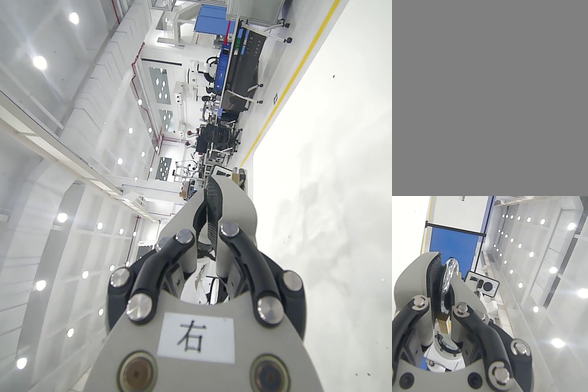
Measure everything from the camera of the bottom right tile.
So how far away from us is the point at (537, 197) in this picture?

Roughly 10.09 m.

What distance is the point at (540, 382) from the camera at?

Roughly 8.60 m.

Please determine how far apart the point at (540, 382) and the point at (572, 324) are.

Roughly 3.06 m.

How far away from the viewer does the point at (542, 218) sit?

Roughly 9.96 m.

